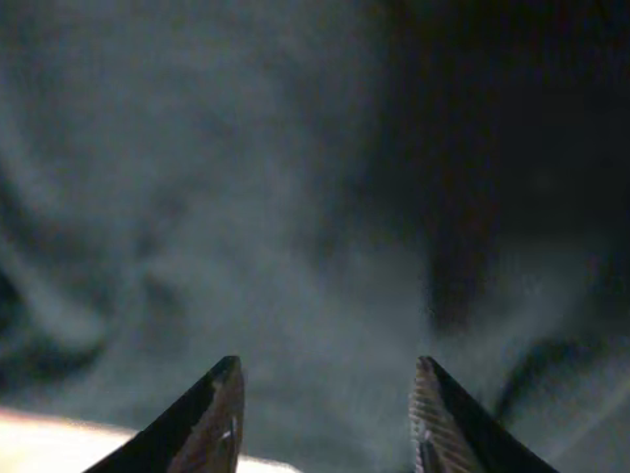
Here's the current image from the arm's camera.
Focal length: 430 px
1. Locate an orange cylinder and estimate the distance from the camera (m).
I'd need a view that shows the orange cylinder, and this one doesn't.
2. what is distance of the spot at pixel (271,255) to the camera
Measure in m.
0.138 m
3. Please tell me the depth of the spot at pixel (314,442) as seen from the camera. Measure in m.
0.157 m
